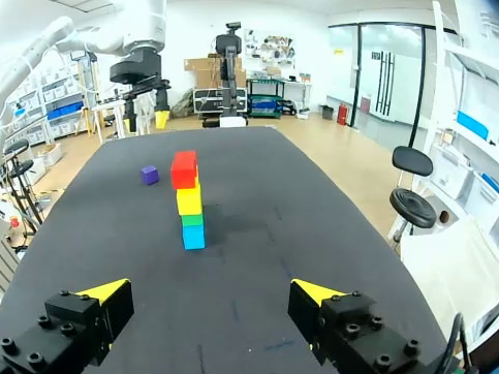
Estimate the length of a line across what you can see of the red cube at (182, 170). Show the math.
Actual size: about 3.3 cm
Opposite edges: (170, 170), (196, 170)
Size in the image = 196 - 170 = 26 px
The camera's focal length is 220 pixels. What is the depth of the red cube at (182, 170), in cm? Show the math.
Distance from the camera = focal length * actual size / size in the image = 220 * 3.3 / 26 = 27.9 cm
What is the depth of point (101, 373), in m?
0.163
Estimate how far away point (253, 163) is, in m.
0.549
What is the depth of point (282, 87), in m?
3.973
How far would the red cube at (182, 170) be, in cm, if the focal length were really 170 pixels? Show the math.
Distance from the camera = focal length * actual size / size in the image = 170 * 3.3 / 26 = 21.6 cm
